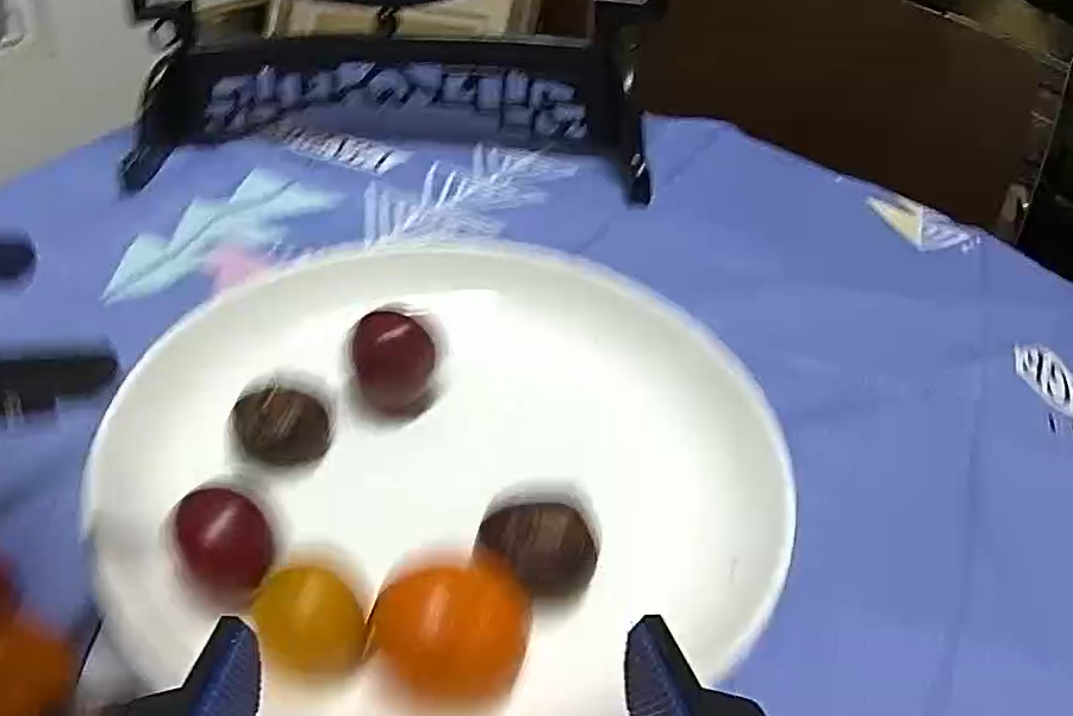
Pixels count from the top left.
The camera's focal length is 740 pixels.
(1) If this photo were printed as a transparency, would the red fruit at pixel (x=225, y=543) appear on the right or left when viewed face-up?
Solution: left
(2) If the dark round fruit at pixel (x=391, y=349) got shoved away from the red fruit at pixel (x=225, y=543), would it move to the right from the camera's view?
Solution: yes
